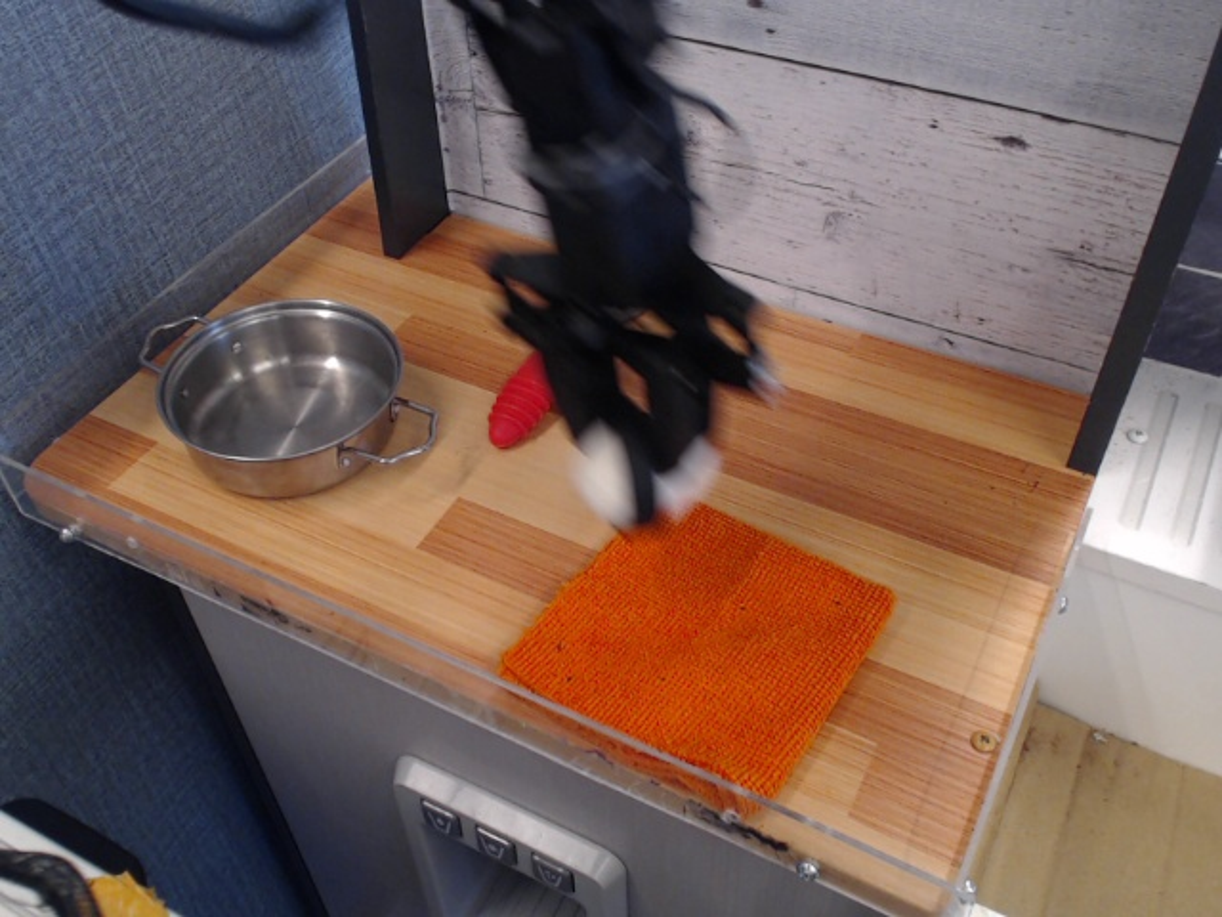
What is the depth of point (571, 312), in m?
0.389
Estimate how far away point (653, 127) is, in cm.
34.9
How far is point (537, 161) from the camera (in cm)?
33.7
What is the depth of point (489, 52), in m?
0.324
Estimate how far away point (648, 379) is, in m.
0.366
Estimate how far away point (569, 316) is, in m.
0.389
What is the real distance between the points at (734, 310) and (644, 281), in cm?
3.3
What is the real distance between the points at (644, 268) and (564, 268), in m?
0.025
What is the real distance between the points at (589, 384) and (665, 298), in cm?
5.8
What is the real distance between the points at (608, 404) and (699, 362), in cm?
6.0
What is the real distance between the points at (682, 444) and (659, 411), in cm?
1.5
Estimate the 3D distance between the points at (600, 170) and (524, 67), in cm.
3.5
